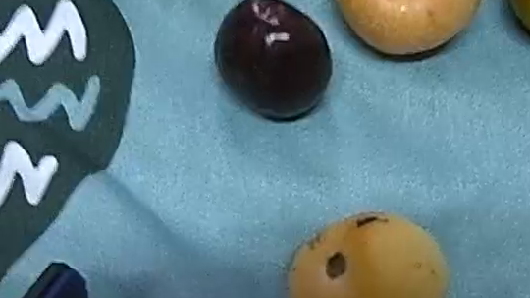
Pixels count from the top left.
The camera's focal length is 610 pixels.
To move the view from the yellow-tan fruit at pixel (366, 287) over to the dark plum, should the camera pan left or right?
left
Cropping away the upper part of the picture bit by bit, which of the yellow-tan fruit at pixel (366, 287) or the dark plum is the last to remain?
the yellow-tan fruit
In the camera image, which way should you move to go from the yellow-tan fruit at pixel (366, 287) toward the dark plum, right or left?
left
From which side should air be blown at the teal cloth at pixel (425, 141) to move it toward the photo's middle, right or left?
right
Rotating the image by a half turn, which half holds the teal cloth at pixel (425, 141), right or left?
left
